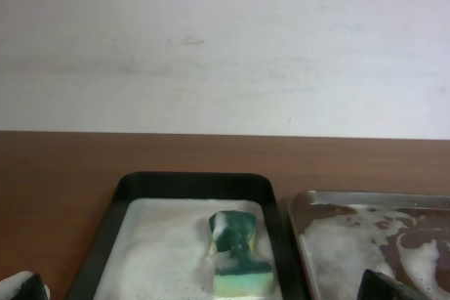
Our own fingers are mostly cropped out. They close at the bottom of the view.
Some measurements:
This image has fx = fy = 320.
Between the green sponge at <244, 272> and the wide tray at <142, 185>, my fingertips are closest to the green sponge.
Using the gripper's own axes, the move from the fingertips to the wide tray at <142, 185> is 0.082 m left, 0.122 m down and 0.300 m forward.
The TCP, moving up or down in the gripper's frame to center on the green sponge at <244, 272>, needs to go 0.128 m down.
